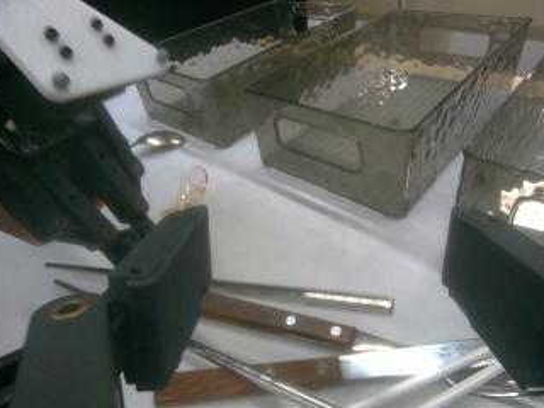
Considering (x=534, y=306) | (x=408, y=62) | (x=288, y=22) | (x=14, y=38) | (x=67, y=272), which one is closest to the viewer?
(x=534, y=306)

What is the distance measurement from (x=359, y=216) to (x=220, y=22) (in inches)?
14.41

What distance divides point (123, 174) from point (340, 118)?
14.2 cm

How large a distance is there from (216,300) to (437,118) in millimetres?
192

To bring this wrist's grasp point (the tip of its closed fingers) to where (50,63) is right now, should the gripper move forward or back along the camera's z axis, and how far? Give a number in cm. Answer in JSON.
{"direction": "forward", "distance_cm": 3.4}

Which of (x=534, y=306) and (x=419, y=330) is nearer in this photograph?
(x=534, y=306)

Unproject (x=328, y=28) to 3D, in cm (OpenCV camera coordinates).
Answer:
(6.9, -21.1, 43.9)

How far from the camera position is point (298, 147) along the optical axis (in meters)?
0.34

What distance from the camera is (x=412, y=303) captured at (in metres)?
0.22

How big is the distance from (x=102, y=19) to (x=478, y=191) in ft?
0.69

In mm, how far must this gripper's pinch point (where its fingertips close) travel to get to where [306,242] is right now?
163

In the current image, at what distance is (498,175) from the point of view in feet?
0.63

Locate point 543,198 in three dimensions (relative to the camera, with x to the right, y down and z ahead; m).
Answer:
(0.140, -0.003, 0.181)

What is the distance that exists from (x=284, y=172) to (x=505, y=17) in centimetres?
28.3

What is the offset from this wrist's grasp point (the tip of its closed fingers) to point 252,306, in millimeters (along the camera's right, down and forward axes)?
(-27, 56, 113)

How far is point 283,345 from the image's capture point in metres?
0.21

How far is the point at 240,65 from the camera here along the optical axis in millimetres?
359

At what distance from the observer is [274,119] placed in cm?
30.4

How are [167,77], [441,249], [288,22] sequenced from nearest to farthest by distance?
[441,249] < [167,77] < [288,22]

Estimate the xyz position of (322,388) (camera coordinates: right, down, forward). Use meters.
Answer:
(0.026, 0.096, 0.191)

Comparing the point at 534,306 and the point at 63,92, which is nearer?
the point at 534,306

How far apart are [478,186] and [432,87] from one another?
0.27m

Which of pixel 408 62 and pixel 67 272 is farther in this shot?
pixel 408 62

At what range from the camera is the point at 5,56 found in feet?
0.47

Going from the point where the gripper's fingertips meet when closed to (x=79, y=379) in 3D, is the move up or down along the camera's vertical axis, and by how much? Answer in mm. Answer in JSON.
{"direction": "down", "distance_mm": 17}

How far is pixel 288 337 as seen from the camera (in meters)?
0.21

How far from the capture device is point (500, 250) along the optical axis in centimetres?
7.5
